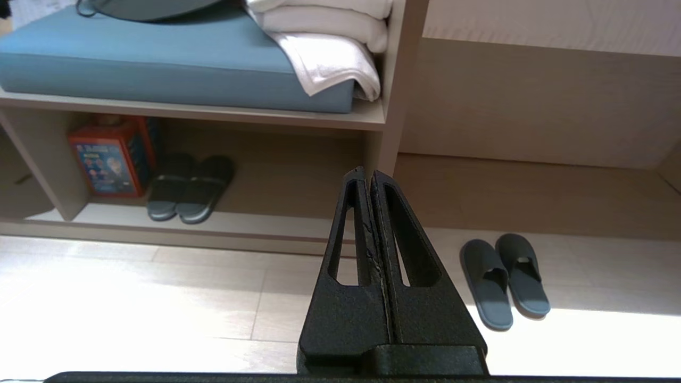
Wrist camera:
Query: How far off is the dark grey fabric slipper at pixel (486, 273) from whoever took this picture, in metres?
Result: 0.89 metres
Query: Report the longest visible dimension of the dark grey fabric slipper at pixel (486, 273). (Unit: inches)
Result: 10 inches
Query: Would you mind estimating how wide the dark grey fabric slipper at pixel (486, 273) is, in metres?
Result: 0.10 metres
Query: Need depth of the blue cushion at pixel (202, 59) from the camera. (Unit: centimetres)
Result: 66 centimetres
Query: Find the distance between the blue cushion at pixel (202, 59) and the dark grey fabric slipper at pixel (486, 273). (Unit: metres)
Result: 0.83 metres
